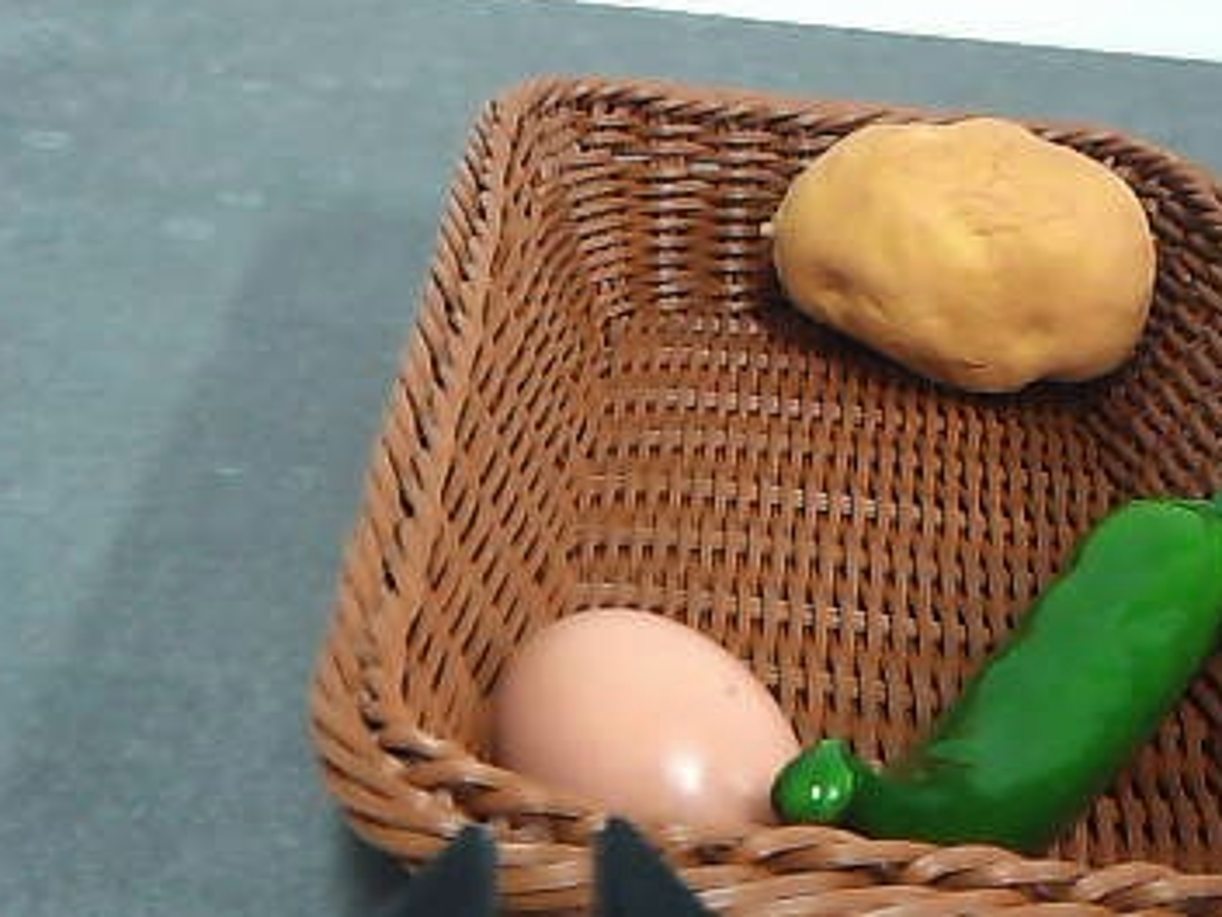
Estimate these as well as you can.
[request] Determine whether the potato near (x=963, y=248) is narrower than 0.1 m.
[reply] Yes.
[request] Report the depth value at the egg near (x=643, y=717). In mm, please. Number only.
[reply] 242
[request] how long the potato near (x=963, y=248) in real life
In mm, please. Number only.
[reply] 91
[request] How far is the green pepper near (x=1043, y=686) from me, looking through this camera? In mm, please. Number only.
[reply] 273
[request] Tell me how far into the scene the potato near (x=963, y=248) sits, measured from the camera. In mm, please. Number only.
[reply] 374
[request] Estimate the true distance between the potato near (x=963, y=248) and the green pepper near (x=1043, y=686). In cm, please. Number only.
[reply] 13.7
